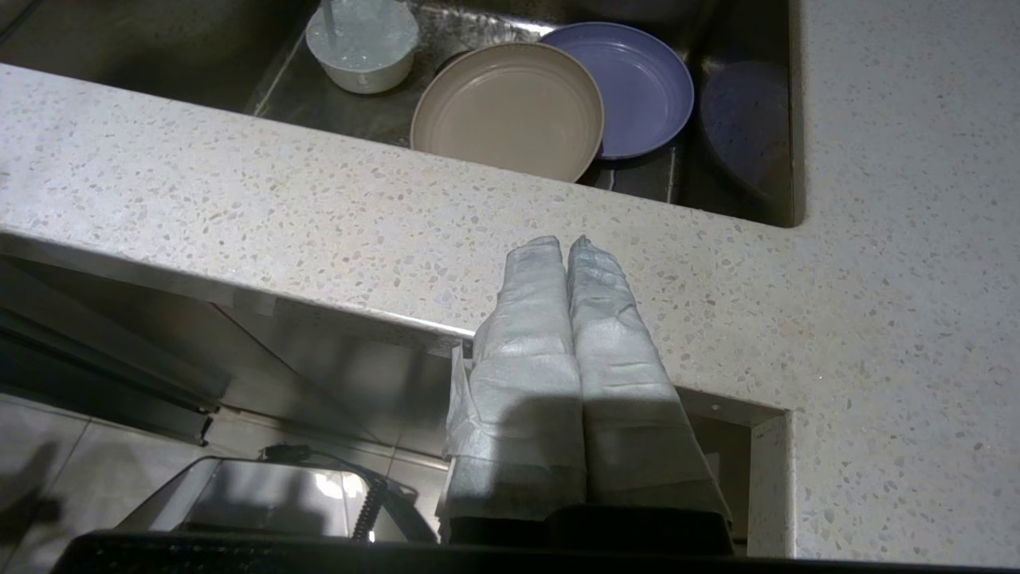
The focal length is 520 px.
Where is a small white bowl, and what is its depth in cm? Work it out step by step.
Pixel: (366, 66)
Edges: (308, 47), (416, 47)
Apparent size = 416 - 308 = 108 px
True size: about 11.2 cm
Distance from the camera = focal length * true size / apparent size = 520 * 11.2 / 108 = 53.9 cm
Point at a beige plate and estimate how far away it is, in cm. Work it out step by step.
Pixel: (508, 114)
Edges: (428, 86), (603, 123)
Apparent size = sqrt((603 - 428)^2 + (123 - 86)^2) = 179 px
True size: about 18.3 cm
Distance from the camera = focal length * true size / apparent size = 520 * 18.3 / 179 = 53.2 cm
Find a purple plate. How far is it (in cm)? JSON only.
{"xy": [635, 66], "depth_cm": 56.9}
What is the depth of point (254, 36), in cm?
52.6
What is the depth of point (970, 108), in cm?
30.4
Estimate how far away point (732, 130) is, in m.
0.394
